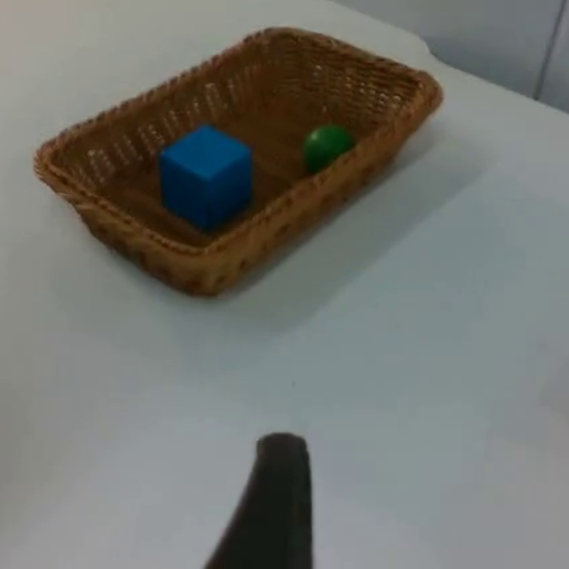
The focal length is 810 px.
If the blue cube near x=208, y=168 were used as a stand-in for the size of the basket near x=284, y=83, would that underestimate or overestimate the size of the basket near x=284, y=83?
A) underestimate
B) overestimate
A

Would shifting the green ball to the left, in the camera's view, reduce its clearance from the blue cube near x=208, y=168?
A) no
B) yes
B

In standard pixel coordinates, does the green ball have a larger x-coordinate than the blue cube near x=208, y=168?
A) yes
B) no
A

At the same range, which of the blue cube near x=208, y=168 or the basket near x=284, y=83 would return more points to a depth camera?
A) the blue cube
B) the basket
B

